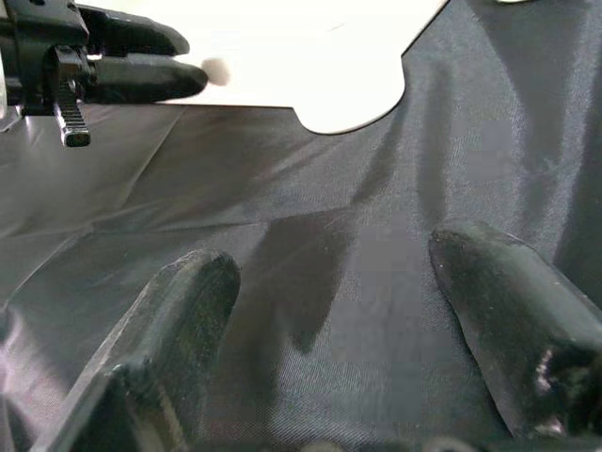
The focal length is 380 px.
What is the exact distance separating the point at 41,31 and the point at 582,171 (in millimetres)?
236

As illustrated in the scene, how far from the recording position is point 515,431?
0.224ft

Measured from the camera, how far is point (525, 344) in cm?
6.3

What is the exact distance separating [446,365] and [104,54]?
0.258 meters

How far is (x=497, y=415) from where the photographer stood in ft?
0.266

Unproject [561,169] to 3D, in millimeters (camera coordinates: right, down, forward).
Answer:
(83, -16, 121)

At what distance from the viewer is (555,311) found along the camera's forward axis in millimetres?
60

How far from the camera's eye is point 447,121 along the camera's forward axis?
15.4cm

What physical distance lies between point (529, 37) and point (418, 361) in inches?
5.75

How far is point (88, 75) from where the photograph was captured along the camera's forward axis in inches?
8.00

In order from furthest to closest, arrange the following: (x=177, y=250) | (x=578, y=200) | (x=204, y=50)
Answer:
(x=204, y=50), (x=177, y=250), (x=578, y=200)

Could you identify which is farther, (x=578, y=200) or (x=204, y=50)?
(x=204, y=50)

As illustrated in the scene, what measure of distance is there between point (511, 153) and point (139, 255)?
0.573ft

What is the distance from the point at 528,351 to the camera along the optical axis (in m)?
0.062

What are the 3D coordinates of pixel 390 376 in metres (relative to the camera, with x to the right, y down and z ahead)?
(0.023, 0.040, 0.096)

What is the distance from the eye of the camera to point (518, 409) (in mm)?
67

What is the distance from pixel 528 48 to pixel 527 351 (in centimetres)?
14.4

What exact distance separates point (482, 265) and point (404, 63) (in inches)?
5.43

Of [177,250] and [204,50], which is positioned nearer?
[177,250]

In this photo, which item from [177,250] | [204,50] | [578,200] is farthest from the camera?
[204,50]

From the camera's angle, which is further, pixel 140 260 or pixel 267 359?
pixel 140 260

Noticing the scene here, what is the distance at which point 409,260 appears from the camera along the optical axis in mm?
118

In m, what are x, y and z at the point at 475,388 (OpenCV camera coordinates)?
(0.040, 0.039, 0.087)
